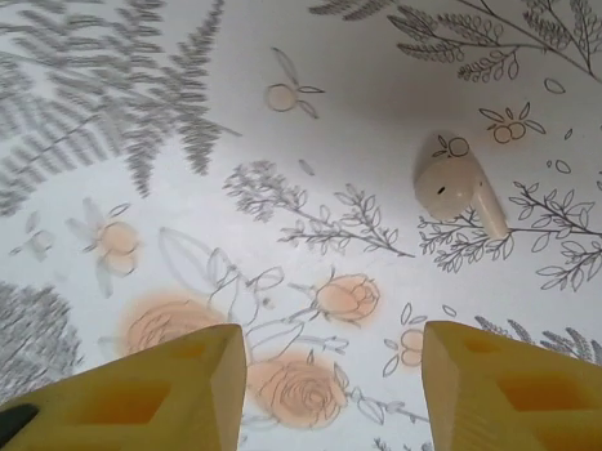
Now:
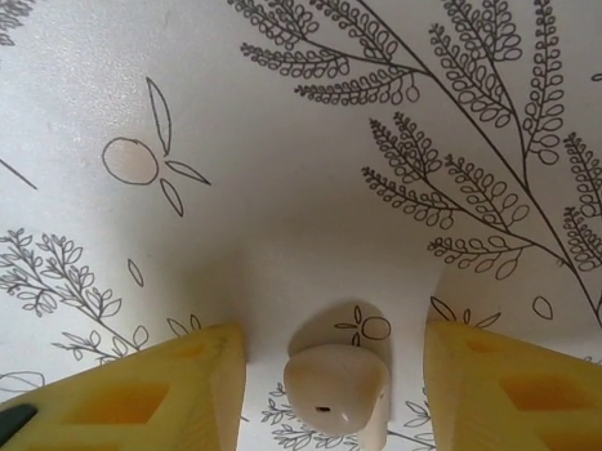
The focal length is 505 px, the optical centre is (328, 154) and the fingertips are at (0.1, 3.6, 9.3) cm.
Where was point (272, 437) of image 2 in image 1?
[436, 265]
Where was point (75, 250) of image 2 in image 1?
[271, 166]
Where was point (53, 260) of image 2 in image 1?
[262, 178]
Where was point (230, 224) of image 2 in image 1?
[344, 112]
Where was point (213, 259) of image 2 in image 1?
[344, 139]
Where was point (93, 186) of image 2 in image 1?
[267, 121]
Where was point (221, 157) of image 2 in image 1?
[324, 73]
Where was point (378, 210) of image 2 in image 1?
[418, 67]
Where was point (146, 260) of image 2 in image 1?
[309, 157]
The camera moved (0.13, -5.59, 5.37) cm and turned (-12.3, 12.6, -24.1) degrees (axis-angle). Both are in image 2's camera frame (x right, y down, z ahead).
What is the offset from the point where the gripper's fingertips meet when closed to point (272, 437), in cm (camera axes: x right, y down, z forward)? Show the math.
Match in image 1: (436, 265)
Lens distortion: small
Corrected for the turn = (436, 265) rotated by (12.3, -12.6, 24.1) degrees = (295, 167)
Parallax in y = 167 - 437 = -270 px
Pixels from centre = 167 - 154 = 13 px
Depth = (focal length · move down - pixels from centre · move ahead) / parallax = (505 · (-5.59) - 13 · 5.37) / (-270) = (-2822.95 - 69.81) / (-270) = -2892.76 / (-270) = 10.7 cm
Right of the camera = (x - centre x) · depth / focal length = (272 - 328) · 10.7 / 505 = -1.2 cm
Down from the camera = (y - centre y) · depth / focal length = (437 - 154) · 10.7 / 505 = 6.0 cm
Offset = (right, down, depth) - fingertips = (-1.2, 6.0, 10.7) - (0.1, 3.6, 9.3) = (-1.3, 2.4, 1.4) cm
If I closed now, would that point be between the fingertips? no
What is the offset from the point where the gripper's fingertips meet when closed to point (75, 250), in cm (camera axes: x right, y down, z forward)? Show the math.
Match in image 1: (271, 166)
Lens distortion: small
Corrected for the turn = (271, 166) rotated by (12.3, -12.6, 24.1) degrees = (178, 6)
Parallax in y = 6 - 250 = -244 px
Pixels from centre = 6 - 154 = -148 px
Depth = (focal length · move down - pixels from centre · move ahead) / parallax = (505 · (-5.59) - (-148) · 5.37) / (-244) = (-2822.95 - (-794.76)) / (-244) = -2028.19 / (-244) = 8.3 cm
Right of the camera = (x - centre x) · depth / focal length = (75 - 328) · 8.3 / 505 = -4.2 cm
Down from the camera = (y - centre y) · depth / focal length = (250 - 154) · 8.3 / 505 = 1.6 cm
Offset = (right, down, depth) - fingertips = (-4.2, 1.6, 8.3) - (0.1, 3.6, 9.3) = (-4.3, -2.0, -1.0) cm
If I closed now, would that point be between the fingertips? no
